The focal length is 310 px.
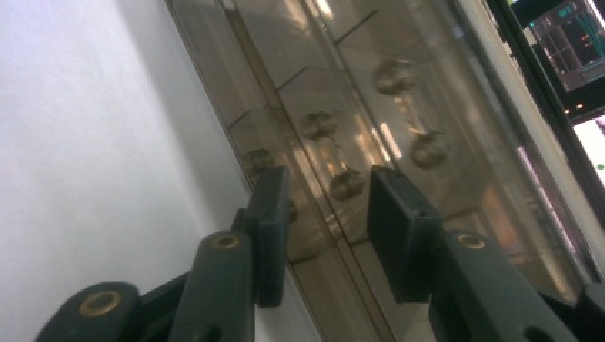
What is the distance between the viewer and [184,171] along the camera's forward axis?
0.437ft

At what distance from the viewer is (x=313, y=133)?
0.124 meters

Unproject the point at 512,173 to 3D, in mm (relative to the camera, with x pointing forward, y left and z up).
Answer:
(90, -61, -1)

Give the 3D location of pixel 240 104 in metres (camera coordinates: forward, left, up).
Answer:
(0.145, 0.029, 0.031)

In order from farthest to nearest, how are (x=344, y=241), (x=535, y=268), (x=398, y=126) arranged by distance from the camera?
(x=344, y=241), (x=398, y=126), (x=535, y=268)

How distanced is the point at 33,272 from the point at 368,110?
11.4 centimetres

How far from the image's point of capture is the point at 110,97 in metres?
0.122

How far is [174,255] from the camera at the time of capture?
118mm

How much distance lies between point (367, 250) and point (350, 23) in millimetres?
78

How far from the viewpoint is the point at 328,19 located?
111 millimetres

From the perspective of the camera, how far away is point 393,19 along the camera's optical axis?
9.9cm

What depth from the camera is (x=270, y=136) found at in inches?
5.44

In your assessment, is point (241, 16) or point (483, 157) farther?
point (241, 16)

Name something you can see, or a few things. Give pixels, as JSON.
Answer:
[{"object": "clear bar handle", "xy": [330, 153]}]

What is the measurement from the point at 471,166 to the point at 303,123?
0.063 meters

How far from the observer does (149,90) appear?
0.135 metres

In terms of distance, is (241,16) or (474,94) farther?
(241,16)

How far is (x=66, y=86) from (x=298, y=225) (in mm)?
105
